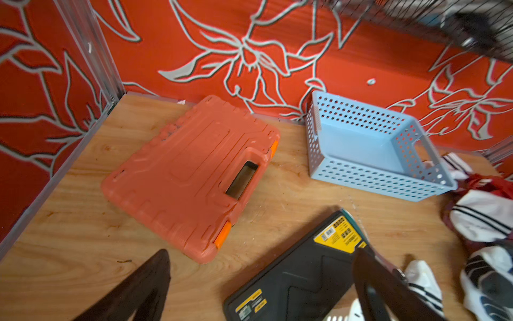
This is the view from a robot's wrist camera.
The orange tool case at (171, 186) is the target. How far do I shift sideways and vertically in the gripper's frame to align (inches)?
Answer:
Left 5.0 in and down 2.7 in
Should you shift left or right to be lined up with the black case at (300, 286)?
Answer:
Right
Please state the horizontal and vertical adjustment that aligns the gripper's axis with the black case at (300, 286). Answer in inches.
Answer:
Right 2.3 in and down 7.2 in
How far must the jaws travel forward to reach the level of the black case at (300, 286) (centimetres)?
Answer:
Roughly 8.7 cm
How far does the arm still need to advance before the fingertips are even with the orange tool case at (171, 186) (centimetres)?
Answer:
Roughly 15.2 cm
